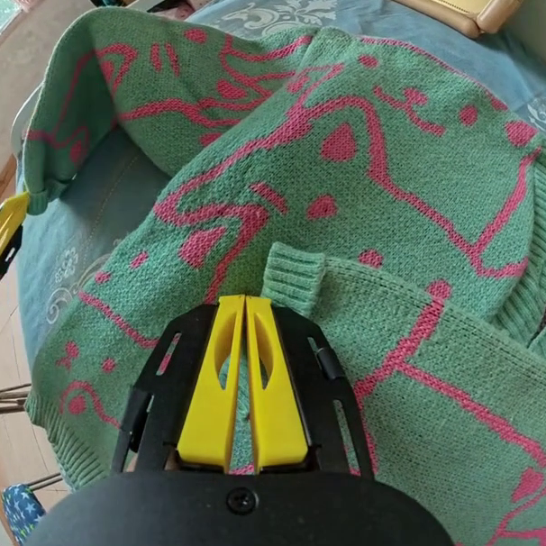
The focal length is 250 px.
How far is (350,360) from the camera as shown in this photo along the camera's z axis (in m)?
0.155

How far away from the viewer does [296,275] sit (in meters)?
0.165

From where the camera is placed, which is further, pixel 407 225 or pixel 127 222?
pixel 127 222

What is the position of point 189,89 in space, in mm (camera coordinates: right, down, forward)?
(-76, -186, 209)

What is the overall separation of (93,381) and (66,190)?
11.33 inches

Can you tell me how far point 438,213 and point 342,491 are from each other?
0.197 meters

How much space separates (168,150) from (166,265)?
0.126 metres

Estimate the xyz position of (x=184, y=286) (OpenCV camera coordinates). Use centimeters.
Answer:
(-6.6, 0.9, 18.0)

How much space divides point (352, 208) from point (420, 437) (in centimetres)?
16.6

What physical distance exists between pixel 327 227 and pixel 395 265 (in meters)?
0.056

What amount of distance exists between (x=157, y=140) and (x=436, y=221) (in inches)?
10.08

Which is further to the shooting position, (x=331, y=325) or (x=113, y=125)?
(x=113, y=125)

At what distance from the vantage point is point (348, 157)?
175 millimetres

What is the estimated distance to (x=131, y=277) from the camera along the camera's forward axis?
0.188m

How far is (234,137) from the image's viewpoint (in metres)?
0.174

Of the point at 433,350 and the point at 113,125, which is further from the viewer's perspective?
the point at 113,125

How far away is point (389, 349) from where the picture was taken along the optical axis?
0.150 meters

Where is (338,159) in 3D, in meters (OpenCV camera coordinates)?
(0.048, -0.083, 0.174)

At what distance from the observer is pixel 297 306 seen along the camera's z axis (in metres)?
0.161

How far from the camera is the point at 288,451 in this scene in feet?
0.183

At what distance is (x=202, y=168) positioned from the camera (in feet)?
0.570
